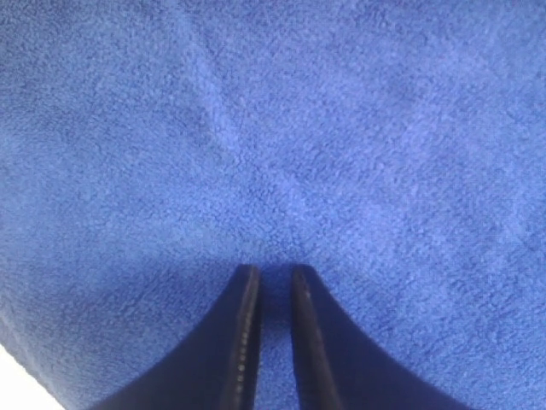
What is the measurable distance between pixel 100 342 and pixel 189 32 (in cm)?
9.5

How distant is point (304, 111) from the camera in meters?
0.113

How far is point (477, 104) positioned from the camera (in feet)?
0.347

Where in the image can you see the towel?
(341,129)

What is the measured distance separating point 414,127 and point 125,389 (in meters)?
0.088

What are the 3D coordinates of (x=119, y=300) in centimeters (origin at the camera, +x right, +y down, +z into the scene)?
(-4.5, 3.3, 12.6)

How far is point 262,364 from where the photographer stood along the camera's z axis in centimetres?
12.5

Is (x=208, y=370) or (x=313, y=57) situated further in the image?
(x=313, y=57)

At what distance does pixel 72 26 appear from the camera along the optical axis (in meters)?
0.115

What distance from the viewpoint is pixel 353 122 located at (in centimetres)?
11.1

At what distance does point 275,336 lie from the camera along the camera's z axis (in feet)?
0.405

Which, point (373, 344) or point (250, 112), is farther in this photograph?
point (250, 112)

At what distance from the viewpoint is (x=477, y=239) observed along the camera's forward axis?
114 millimetres

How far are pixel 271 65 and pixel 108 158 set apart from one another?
53mm

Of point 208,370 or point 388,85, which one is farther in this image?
point 388,85

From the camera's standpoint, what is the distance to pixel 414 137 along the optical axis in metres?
0.110

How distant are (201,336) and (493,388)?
0.092 m

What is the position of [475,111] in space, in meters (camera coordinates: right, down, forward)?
(0.051, -0.019, 0.106)
